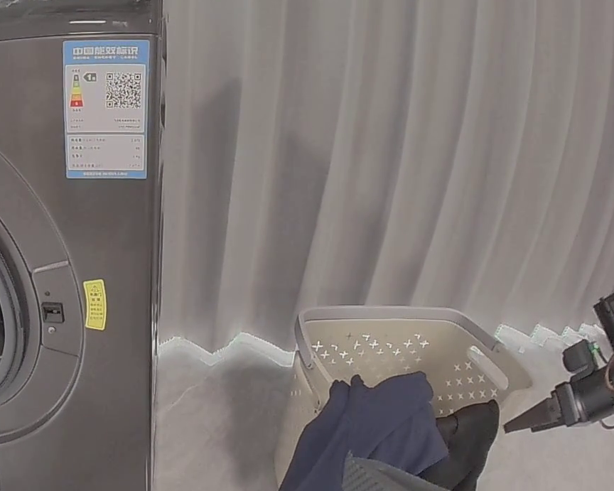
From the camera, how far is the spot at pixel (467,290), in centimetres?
approximately 124.0 centimetres
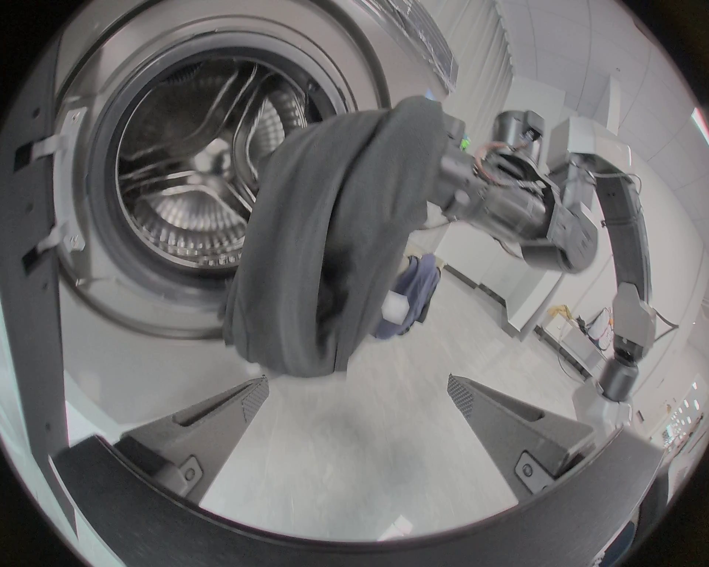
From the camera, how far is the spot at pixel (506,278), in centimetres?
approximately 206.8 centimetres
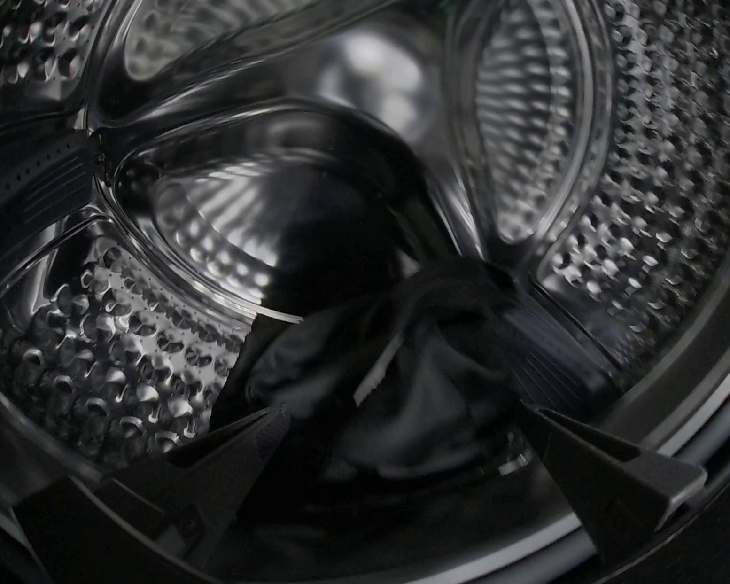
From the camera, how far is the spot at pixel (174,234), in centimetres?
approximately 19.4 centimetres
